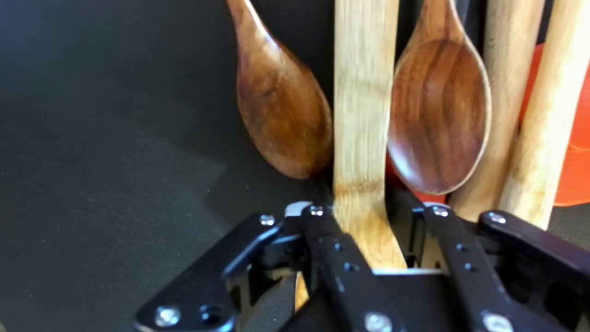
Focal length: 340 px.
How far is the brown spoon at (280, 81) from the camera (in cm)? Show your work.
True size ≈ 3.5 cm
Opposite edges: (238, 103), (308, 68)
Size in the image = √((308 − 238)² + (103 − 68)²) = 78 px
Distance = focal length × true size ÷ size in the image = 340 × 3.5 ÷ 78 = 15.3 cm
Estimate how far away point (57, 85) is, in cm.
16.1
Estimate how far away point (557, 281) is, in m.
0.098
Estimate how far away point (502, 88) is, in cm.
14.6
